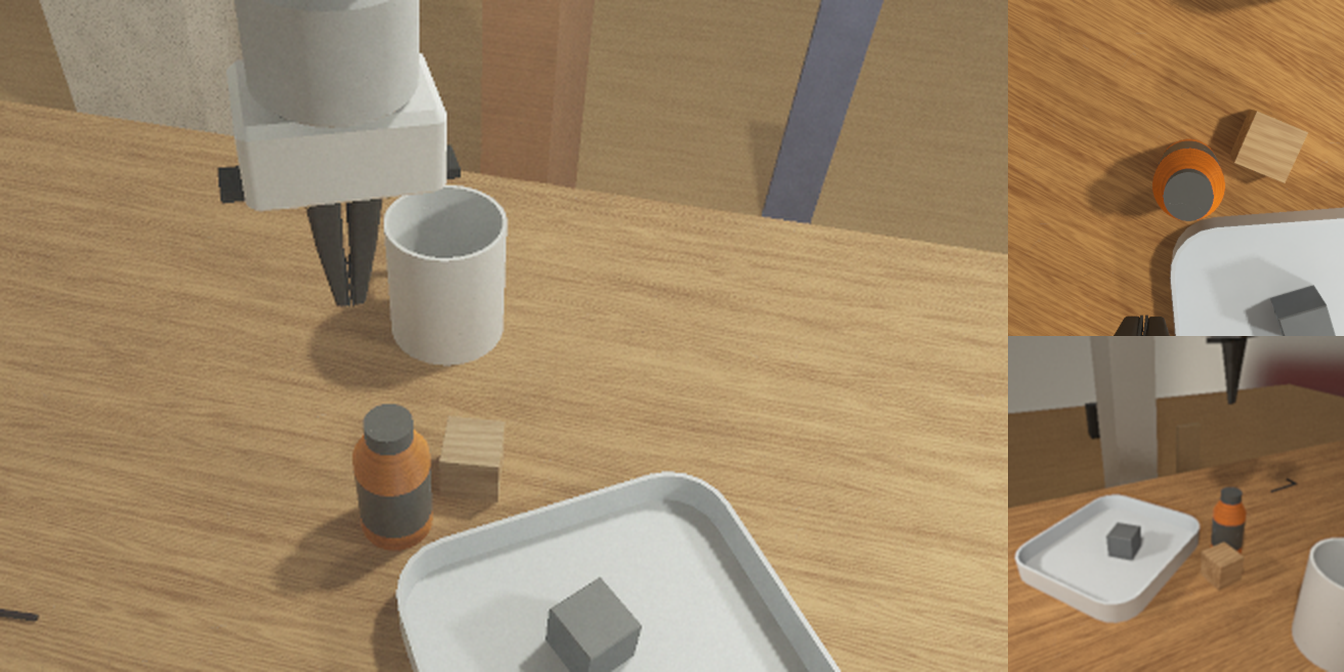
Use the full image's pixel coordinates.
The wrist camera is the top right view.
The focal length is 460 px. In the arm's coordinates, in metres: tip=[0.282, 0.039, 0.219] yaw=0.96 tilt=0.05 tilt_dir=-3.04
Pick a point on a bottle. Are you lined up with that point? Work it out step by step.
Bottle: at (1188, 180)
Where the gripper would land: (1165, 212)
Error right in the picture ≈ 0.014 m
Error up in the picture ≈ 0.028 m
Picture right, in the arm's axes = (cos(yaw), sin(yaw)) = (cos(0.96), sin(0.96)) = (0.574, 0.819)
Picture up, in the arm's axes = (-sin(yaw), cos(yaw)) = (-0.819, 0.574)
Move = error right × picture right + error up × picture up = 0.014 × (0.574, 0.819) + 0.028 × (-0.819, 0.574) = (-0.015, 0.028) m
Goal = tip + move = (0.282, 0.039) + (-0.015, 0.028) = (0.267, 0.067) m
Length of the move = √((-0.015)² + 0.028²) = 0.032 m
Lined up (within 0.02 m)? 0.032 ≥ 0.02, so no
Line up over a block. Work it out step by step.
Block: at (1267, 145)
Where the gripper would land: (1165, 212)
Error right in the picture ≈ 0.070 m
Error up in the picture ≈ 0.043 m
Picture right, in the arm's axes = (cos(yaw), sin(yaw)) = (cos(0.96), sin(0.96)) = (0.574, 0.819)
Picture up, in the arm's axes = (-sin(yaw), cos(yaw)) = (-0.819, 0.574)
Move = error right × picture right + error up × picture up = 0.070 × (0.574, 0.819) + 0.043 × (-0.819, 0.574) = (0.005, 0.082) m
Goal = tip + move = (0.282, 0.039) + (0.005, 0.082) = (0.287, 0.121) m
Length of the move = √(0.005² + 0.082²) = 0.082 m
Lined up before moving (within 0.02 m)? 0.082 ≥ 0.02, so no
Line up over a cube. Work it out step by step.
Cube: at (1304, 323)
Where the gripper would land: (1165, 212)
Error right in the picture ≈ 0.106 m
Error up in the picture ≈ -0.093 m
Picture right, in the arm's axes = (cos(yaw), sin(yaw)) = (cos(0.96), sin(0.96)) = (0.574, 0.819)
Picture up, in the arm's axes = (-sin(yaw), cos(yaw)) = (-0.819, 0.574)
Move = error right × picture right + error up × picture up = 0.106 × (0.574, 0.819) + (-0.093) × (-0.819, 0.574) = (0.137, 0.033) m
Goal = tip + move = (0.282, 0.039) + (0.137, 0.033) = (0.419, 0.072) m
Length of the move = √(0.137² + 0.033²) = 0.141 m
Lined up before moving (within 0.02 m)? 0.141 ≥ 0.02, so no
